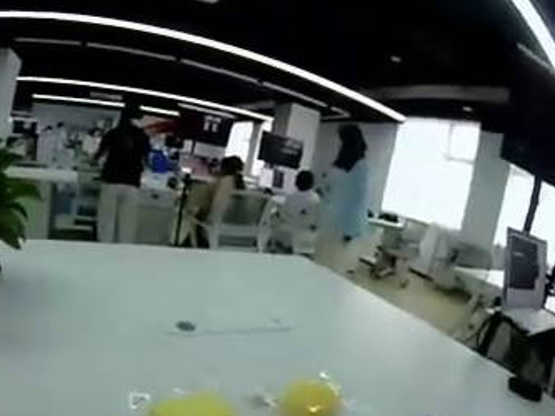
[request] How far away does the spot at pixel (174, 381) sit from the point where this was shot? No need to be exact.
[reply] I'd say 0.46 meters.
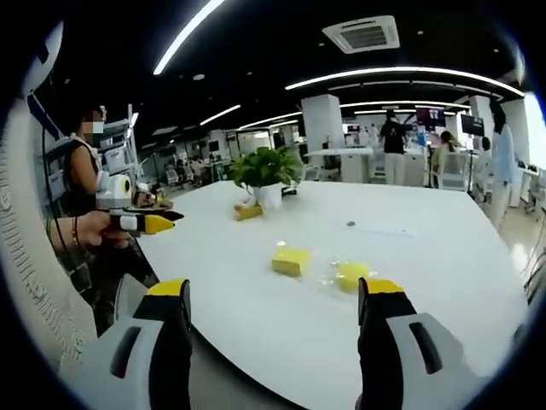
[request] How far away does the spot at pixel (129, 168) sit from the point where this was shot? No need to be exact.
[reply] I'd say 1.66 meters.
